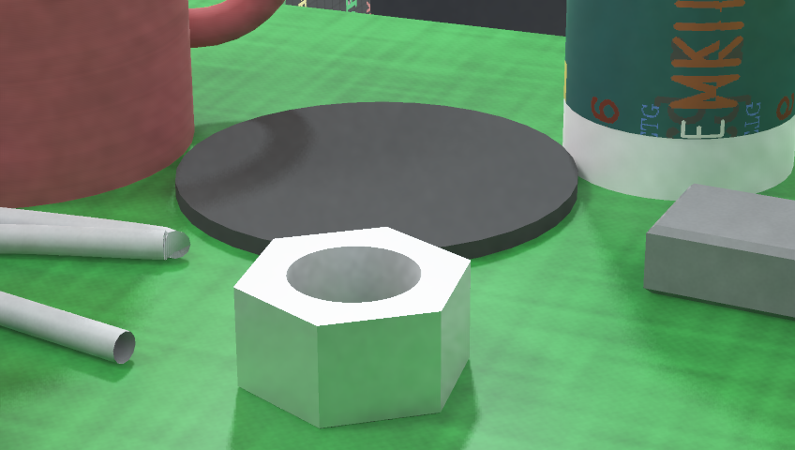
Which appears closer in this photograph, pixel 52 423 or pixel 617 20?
pixel 52 423

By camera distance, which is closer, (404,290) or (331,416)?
(331,416)

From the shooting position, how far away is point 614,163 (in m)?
0.434

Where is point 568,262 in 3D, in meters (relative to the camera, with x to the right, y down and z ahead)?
(0.036, 0.008, 0.400)

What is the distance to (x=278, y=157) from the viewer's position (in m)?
0.446

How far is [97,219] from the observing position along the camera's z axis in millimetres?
406

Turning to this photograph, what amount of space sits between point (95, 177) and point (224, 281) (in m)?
0.058

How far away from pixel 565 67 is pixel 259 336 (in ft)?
0.447

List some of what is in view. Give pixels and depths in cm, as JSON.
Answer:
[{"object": "coaster", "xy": [379, 177], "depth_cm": 43.4}]

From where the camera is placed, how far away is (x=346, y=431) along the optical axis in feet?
1.097

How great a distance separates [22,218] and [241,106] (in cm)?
9.6

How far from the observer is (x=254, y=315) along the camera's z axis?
339 millimetres

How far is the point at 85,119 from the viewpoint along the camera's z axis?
42.7 cm

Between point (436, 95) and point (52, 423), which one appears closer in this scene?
point (52, 423)

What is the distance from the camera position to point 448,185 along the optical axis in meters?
0.429

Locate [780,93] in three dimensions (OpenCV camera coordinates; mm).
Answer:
(86, -30, 429)

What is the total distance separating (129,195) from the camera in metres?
0.435

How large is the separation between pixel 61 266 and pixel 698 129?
0.469ft
